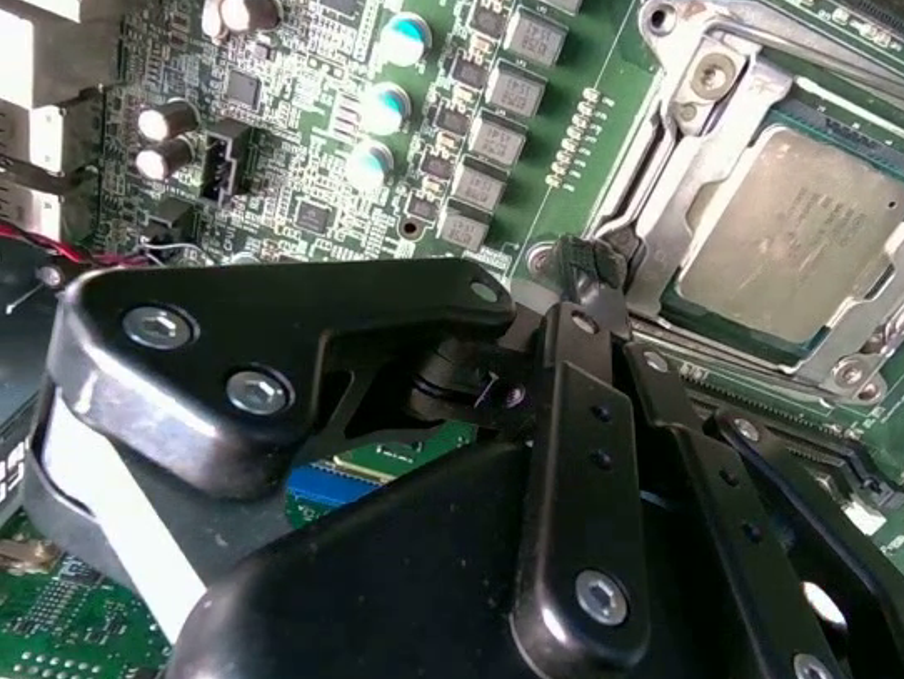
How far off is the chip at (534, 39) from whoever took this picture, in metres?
0.126 metres.
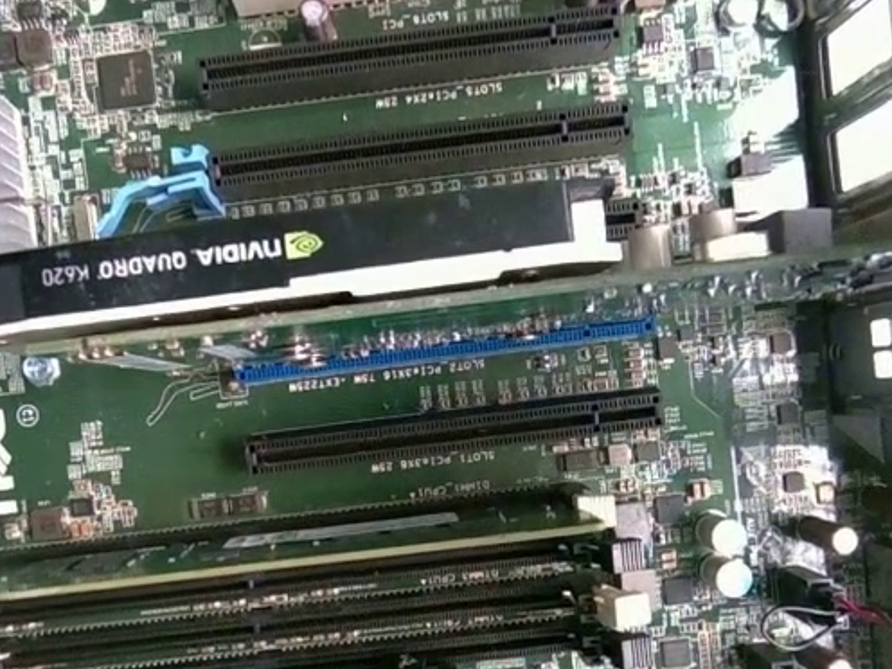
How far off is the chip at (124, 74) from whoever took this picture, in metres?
0.161 metres.
